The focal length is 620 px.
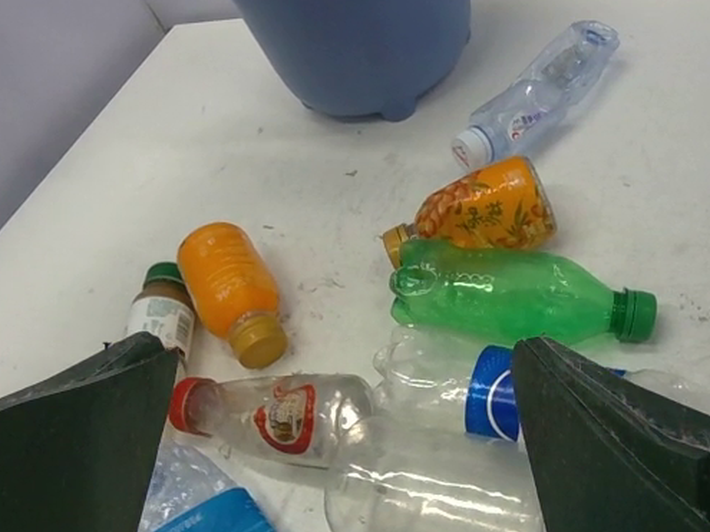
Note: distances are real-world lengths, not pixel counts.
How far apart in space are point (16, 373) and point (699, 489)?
62.2cm

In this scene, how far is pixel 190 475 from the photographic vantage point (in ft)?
1.287

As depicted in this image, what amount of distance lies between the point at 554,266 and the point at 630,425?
0.300m

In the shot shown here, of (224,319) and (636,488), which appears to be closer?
(636,488)

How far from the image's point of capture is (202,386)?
0.437 meters

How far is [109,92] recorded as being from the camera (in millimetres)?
906

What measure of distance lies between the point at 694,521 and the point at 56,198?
79.5 cm

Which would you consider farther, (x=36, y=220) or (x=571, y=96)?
(x=36, y=220)

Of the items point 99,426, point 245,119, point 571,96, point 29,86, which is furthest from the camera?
point 29,86

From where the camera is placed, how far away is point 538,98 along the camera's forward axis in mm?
510

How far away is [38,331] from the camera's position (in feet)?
1.971

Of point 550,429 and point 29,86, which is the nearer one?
point 550,429

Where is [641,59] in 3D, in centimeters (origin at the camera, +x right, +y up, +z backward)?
(24.8, 17.8, -53.7)

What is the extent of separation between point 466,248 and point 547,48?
0.824 ft

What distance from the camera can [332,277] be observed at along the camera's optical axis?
1.667 ft

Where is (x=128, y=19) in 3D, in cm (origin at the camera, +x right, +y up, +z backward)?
(-33.5, 36.4, -91.6)

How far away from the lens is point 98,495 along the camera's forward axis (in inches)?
4.22

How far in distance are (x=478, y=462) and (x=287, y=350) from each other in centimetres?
18.8

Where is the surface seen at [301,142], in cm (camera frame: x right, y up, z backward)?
(-5.4, 12.6, -63.8)

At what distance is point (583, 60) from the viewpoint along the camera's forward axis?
1.696ft

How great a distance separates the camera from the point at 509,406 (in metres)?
0.329

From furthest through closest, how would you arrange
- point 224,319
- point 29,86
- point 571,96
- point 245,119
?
point 29,86 → point 245,119 → point 571,96 → point 224,319

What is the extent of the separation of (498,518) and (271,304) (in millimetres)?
228
